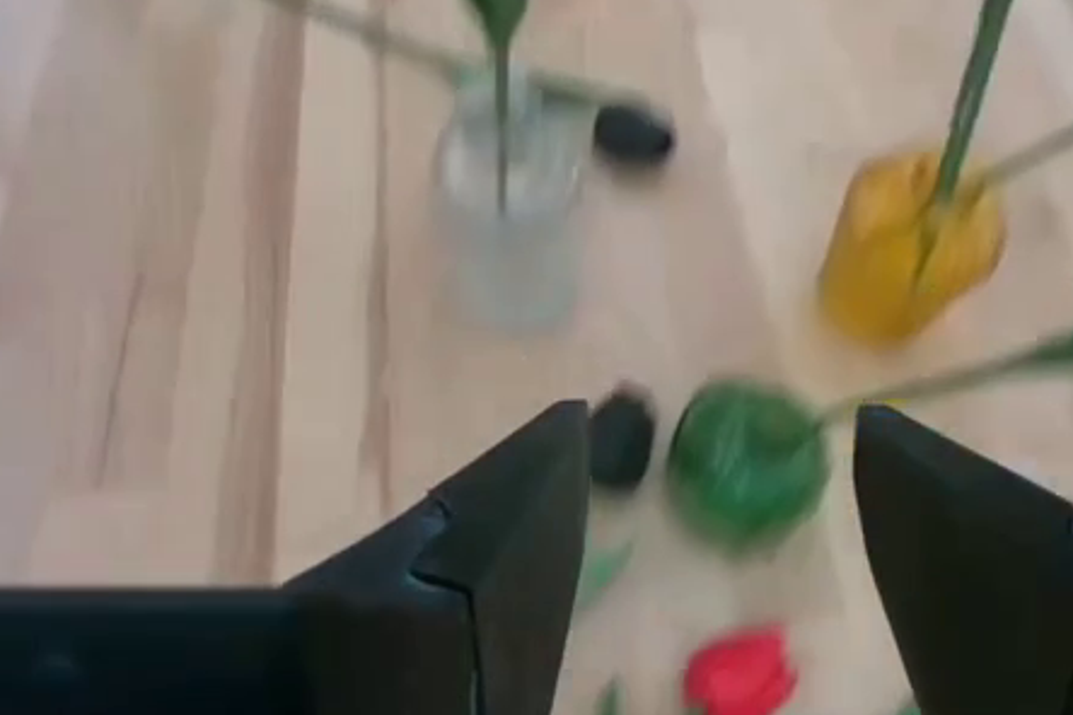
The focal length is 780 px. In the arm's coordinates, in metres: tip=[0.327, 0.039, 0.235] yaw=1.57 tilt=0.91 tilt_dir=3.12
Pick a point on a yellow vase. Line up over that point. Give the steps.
Yellow vase: at (907, 242)
Where the gripper would land: (663, 650)
Error right in the picture: about 0.100 m
Error up in the picture: about 0.149 m
Picture right, in the arm's axes = (cos(yaw), sin(yaw)) = (cos(1.57), sin(1.57)) = (0.001, 1.000)
Picture up, in the arm's axes = (-sin(yaw), cos(yaw)) = (-1.000, 0.001)
Move = error right * picture right + error up * picture up = 0.100 * (0.001, 1.000) + 0.149 * (-1.000, 0.001) = (-0.149, 0.100) m
Target = tip + move = (0.327, 0.039) + (-0.149, 0.100) = (0.178, 0.139) m
Distance to move = sqrt((-0.149)^2 + 0.100^2) = 0.179 m
Lined up before the move (within 0.02 m)? 0.179 >= 0.02, so no
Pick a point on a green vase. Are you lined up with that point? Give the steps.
Green vase: at (745, 460)
Where the gripper would land: (663, 650)
Error right in the picture: about 0.029 m
Error up in the picture: about 0.059 m
Picture right, in the arm's axes = (cos(yaw), sin(yaw)) = (cos(1.57), sin(1.57)) = (0.001, 1.000)
Picture up, in the arm's axes = (-sin(yaw), cos(yaw)) = (-1.000, 0.001)
Move = error right * picture right + error up * picture up = 0.029 * (0.001, 1.000) + 0.059 * (-1.000, 0.001) = (-0.059, 0.029) m
Target = tip + move = (0.327, 0.039) + (-0.059, 0.029) = (0.268, 0.068) m
Distance to move = sqrt((-0.059)^2 + 0.029^2) = 0.066 m
Lined up (within 0.02 m)? 0.066 >= 0.02, so no
